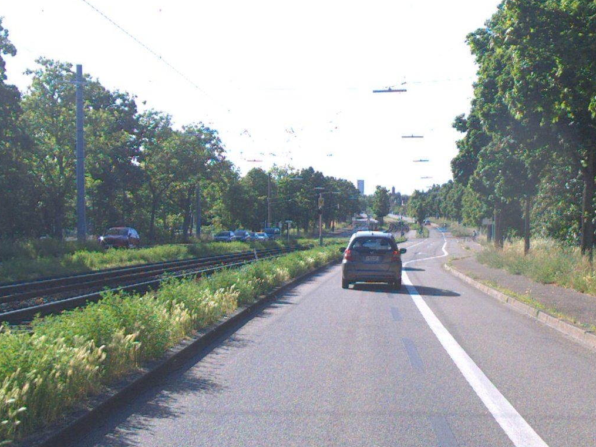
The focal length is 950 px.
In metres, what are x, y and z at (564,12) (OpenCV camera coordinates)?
(4.26, -3.22, 14.87)

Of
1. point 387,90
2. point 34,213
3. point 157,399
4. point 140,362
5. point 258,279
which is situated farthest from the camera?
point 34,213

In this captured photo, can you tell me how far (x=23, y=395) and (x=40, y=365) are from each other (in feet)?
1.74

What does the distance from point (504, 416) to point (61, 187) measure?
6539 centimetres

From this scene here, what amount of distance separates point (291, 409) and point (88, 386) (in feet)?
5.59

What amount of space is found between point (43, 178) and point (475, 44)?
46862mm

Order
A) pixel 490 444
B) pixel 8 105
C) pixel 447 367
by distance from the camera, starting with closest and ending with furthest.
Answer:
pixel 490 444 → pixel 447 367 → pixel 8 105

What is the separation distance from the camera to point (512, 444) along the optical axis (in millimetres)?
6795

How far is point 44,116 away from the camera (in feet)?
225

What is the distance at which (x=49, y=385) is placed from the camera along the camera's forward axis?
23.4ft

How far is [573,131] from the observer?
81.5 feet

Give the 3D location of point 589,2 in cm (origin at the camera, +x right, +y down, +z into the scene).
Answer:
(473, -342, 1508)

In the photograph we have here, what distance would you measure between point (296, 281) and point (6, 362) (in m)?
21.1

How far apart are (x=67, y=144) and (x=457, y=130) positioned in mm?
29149

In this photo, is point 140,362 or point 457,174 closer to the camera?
point 140,362

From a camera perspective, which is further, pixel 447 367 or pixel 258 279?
pixel 258 279

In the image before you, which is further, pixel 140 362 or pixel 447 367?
pixel 447 367

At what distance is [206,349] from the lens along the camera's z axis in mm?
12508

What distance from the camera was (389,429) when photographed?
24.2ft

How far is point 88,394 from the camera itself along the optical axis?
8051 millimetres

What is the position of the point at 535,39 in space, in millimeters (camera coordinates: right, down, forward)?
(3778, -2796, 14832)

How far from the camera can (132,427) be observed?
7.47 metres

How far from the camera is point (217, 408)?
826cm
